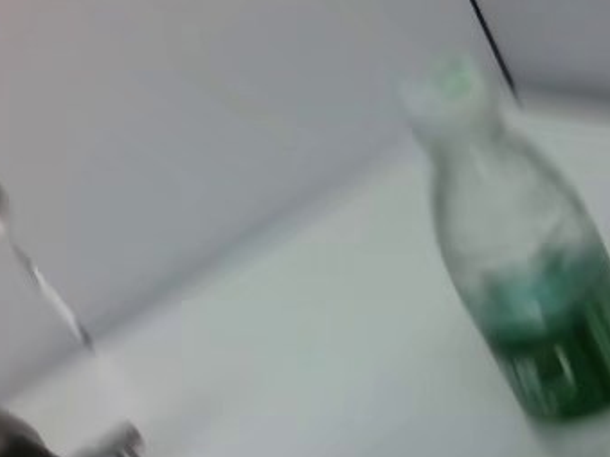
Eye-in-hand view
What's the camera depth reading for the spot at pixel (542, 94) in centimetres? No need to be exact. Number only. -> 83
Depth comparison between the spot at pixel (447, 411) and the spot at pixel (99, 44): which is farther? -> spot at pixel (99, 44)
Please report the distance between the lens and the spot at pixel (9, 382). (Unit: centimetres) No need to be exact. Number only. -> 85
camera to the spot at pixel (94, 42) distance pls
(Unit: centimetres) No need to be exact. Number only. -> 80
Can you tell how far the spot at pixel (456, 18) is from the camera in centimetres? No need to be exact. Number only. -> 88
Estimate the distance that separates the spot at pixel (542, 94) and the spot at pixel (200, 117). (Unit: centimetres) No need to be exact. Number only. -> 26
